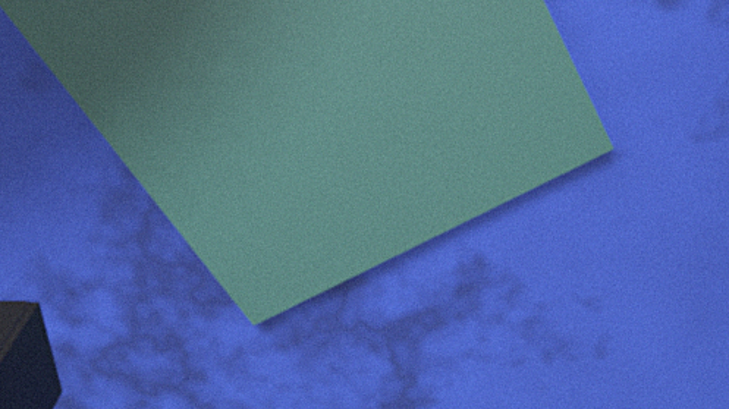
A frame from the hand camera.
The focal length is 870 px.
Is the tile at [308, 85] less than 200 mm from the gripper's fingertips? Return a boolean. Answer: True
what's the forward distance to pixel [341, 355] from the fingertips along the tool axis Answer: I'd say 78 mm.
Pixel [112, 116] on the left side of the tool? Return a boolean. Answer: True
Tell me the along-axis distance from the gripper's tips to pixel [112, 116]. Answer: Pixel [112, 116] is 76 mm ahead.
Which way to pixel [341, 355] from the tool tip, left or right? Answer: I'm going with left.
